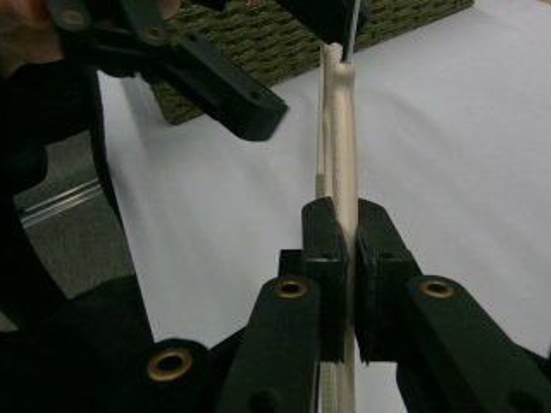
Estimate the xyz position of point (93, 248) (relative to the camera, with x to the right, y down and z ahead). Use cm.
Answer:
(-56.5, 13.2, 122.1)

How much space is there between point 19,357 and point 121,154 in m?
0.184

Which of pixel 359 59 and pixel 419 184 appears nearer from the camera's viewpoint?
pixel 419 184

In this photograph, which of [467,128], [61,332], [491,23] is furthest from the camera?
[491,23]

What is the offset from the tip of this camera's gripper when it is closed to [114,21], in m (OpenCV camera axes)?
(-0.076, -0.073, 0.027)

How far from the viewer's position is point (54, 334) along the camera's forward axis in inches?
13.91

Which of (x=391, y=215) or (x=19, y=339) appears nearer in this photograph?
(x=391, y=215)

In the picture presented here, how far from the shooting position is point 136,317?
35.2 cm

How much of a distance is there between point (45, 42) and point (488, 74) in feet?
1.119

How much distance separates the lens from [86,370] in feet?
1.070

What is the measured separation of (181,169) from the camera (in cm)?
32.8

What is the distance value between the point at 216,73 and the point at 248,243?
0.146 m

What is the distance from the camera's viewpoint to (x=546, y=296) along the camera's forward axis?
19.4cm

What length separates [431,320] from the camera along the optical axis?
60 millimetres

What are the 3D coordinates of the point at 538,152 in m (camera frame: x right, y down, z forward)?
(0.194, -0.040, 0.259)

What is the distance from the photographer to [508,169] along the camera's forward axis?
0.255 metres

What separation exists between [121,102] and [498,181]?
380 mm

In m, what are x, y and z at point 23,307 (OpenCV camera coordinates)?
(-0.302, 0.121, 0.475)

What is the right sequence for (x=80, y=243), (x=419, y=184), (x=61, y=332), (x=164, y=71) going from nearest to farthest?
1. (x=164, y=71)
2. (x=419, y=184)
3. (x=61, y=332)
4. (x=80, y=243)

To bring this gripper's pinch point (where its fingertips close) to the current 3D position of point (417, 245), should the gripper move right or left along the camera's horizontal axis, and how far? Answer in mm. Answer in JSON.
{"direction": "right", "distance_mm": 72}

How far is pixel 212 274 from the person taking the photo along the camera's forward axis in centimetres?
25.0

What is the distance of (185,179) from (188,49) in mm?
193

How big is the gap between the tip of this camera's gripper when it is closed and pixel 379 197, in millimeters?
163

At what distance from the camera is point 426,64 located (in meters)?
0.358

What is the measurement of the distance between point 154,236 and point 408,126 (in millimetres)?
221

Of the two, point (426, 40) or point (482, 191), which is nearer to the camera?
point (482, 191)

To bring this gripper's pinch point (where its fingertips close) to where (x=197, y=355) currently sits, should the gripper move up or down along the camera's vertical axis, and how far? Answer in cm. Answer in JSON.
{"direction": "down", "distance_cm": 1.6}
